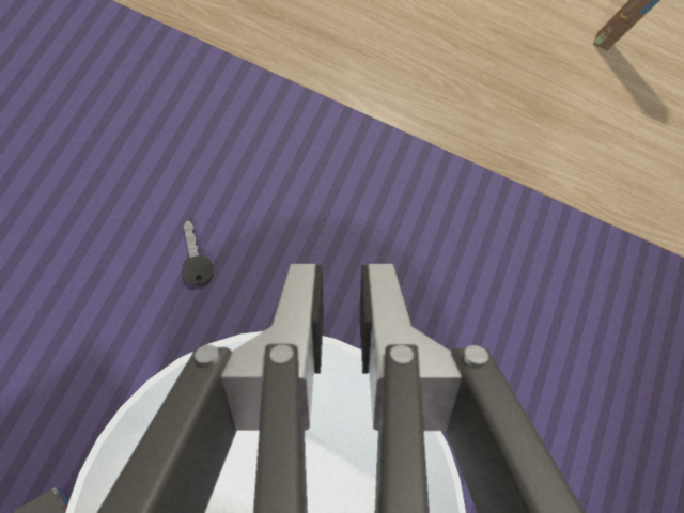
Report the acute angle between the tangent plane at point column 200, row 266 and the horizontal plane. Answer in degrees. 0
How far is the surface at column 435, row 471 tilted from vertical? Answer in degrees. 20
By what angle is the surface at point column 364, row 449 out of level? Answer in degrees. 38
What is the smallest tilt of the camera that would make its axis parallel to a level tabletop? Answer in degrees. 76
